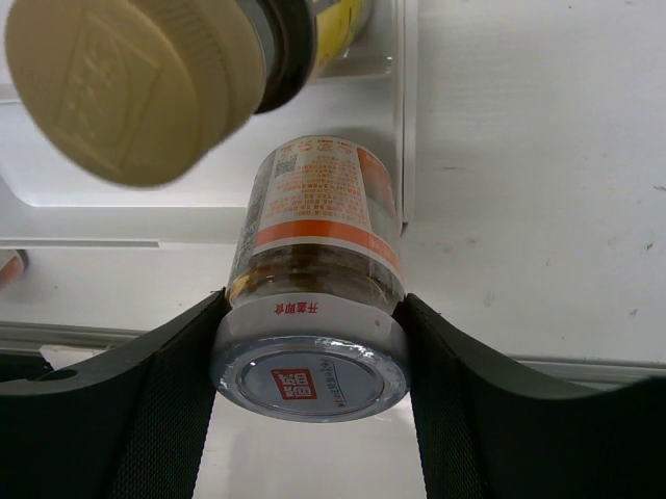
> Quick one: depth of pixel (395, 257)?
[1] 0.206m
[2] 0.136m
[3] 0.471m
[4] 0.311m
2
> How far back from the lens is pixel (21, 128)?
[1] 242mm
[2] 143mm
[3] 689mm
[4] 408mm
1
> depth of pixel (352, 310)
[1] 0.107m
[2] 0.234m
1
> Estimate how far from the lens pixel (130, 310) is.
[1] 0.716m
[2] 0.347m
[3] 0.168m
2
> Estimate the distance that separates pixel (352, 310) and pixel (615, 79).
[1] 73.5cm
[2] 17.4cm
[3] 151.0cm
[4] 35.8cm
2
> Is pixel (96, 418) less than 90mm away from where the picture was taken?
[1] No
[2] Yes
2
